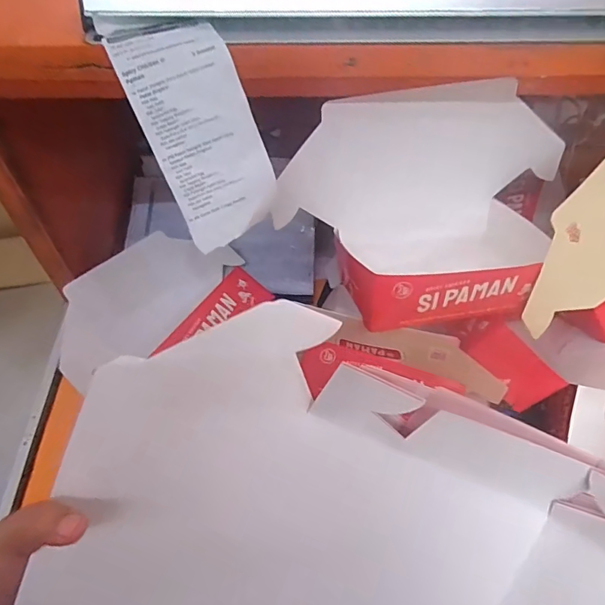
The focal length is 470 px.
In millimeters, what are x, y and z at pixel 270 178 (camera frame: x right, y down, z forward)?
(-25, -98, 371)

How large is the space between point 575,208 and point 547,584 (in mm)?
284

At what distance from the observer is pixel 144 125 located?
0.340 meters

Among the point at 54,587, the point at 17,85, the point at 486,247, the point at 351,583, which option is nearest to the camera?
the point at 54,587

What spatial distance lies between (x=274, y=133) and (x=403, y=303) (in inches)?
19.21

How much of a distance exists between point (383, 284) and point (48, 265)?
0.399m

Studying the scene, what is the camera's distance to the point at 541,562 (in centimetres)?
30.6

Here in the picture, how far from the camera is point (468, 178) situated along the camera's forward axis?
0.482 metres

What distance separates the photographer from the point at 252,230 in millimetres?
726

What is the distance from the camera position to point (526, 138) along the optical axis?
0.449m

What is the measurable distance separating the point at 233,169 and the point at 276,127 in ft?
1.508

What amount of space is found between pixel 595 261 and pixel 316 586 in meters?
0.360

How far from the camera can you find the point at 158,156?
0.348m

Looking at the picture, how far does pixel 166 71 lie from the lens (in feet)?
1.101

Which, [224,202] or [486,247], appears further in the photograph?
[486,247]

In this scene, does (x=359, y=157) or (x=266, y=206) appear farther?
(x=359, y=157)

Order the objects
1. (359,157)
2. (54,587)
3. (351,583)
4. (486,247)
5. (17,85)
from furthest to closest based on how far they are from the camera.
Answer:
(486,247) > (359,157) > (17,85) > (351,583) > (54,587)

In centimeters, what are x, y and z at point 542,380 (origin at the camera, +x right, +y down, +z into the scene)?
(24.2, 7.8, 47.2)

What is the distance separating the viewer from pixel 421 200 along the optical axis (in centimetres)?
49.4

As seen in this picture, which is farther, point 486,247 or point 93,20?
point 486,247

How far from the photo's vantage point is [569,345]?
50.3 centimetres

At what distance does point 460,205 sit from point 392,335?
6.30 inches

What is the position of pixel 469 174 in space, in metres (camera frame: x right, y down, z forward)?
(0.171, -0.131, 0.478)
